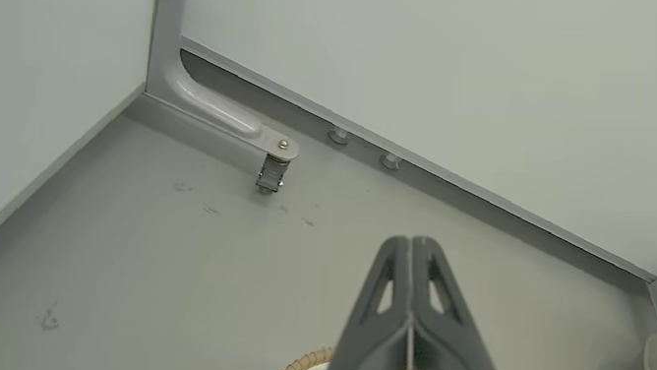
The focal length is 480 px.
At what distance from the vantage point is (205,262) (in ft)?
1.979

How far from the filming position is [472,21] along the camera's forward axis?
62.8 centimetres

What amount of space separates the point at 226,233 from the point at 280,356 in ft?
0.592

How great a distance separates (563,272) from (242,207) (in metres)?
0.601

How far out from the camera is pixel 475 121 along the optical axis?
2.352 ft

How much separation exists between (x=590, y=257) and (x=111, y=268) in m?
0.856

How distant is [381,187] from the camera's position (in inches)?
32.30

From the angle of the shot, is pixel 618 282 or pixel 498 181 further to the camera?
pixel 618 282

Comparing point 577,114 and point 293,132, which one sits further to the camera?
point 293,132

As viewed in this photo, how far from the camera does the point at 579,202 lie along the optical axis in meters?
0.757

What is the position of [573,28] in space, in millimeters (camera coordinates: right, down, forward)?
(321, -208, 599)

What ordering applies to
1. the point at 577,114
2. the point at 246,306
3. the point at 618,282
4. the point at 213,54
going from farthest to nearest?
1. the point at 618,282
2. the point at 213,54
3. the point at 577,114
4. the point at 246,306

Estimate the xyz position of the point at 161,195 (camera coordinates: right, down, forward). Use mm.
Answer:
(-211, 14, 651)

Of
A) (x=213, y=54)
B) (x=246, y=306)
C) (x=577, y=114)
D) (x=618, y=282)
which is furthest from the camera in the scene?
(x=618, y=282)

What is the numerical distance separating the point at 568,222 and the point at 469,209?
0.179 metres

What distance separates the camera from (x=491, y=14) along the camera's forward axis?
61.7 centimetres

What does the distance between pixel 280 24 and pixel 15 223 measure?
0.410m

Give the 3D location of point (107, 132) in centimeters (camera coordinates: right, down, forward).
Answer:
(-29.2, -7.0, 69.0)

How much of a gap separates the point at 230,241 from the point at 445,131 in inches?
14.29

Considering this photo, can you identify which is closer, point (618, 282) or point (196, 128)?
point (196, 128)

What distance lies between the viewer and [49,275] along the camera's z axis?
530 mm

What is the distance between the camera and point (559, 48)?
2.030ft

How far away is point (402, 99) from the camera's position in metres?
0.726
